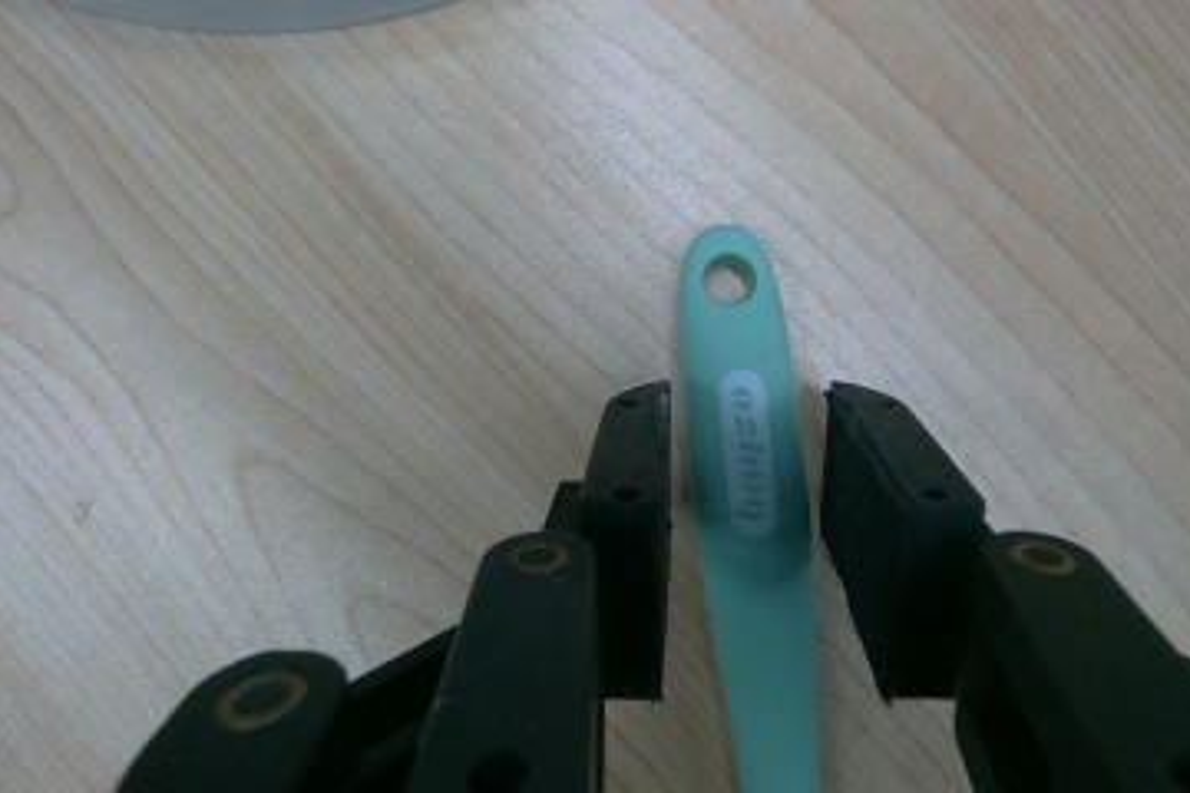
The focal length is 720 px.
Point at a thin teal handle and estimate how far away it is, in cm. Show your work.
Location: (735, 355)
Endpoints: (695, 515), (804, 505)
Apparent span = √((804 − 695)² + (515 − 505)²) = 109 px
Real span ≈ 1.4 cm
Depth = focal length × real span ÷ apparent span = 720 × 1.4 ÷ 109 = 9.2 cm
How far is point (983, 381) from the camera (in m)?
0.116
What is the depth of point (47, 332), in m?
0.113
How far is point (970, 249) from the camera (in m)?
0.116
